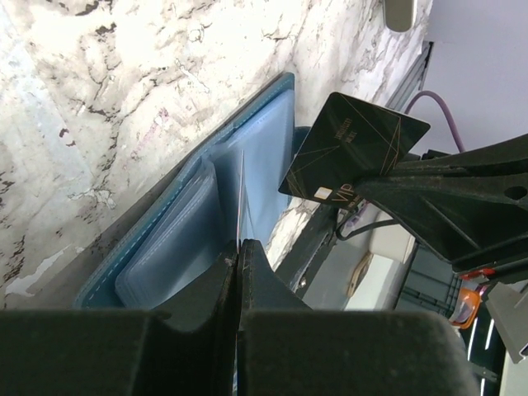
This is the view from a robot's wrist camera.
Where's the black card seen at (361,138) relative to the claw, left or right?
Hmm, right.

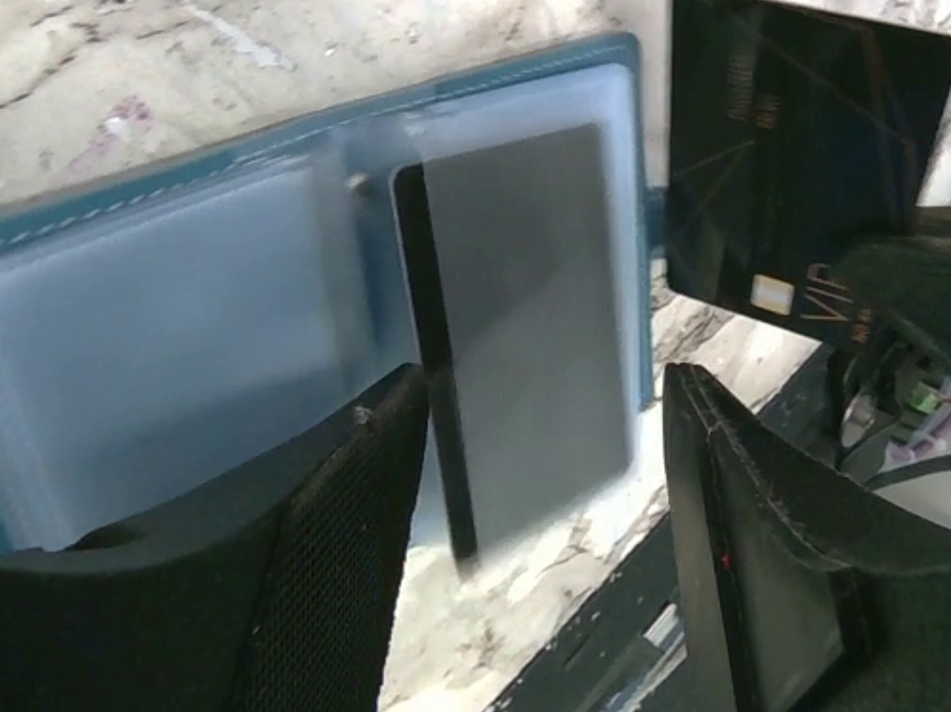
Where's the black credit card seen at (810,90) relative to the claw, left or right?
Hmm, right.

